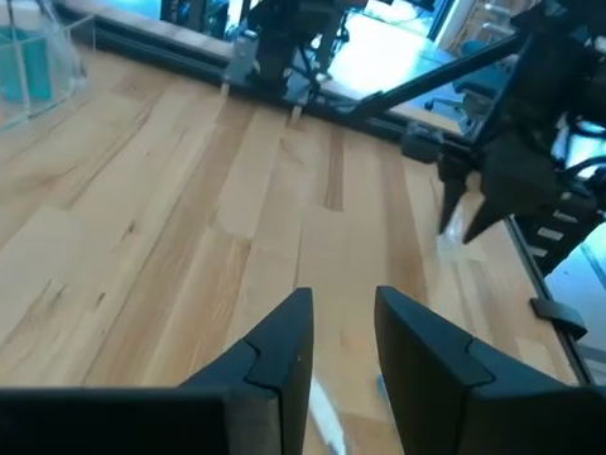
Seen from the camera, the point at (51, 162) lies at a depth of 0.383m.
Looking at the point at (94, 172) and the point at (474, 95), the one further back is the point at (474, 95).
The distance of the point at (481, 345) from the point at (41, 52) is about 0.488m.
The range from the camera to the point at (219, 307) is 0.317m.
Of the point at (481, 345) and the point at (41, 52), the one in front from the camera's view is the point at (481, 345).
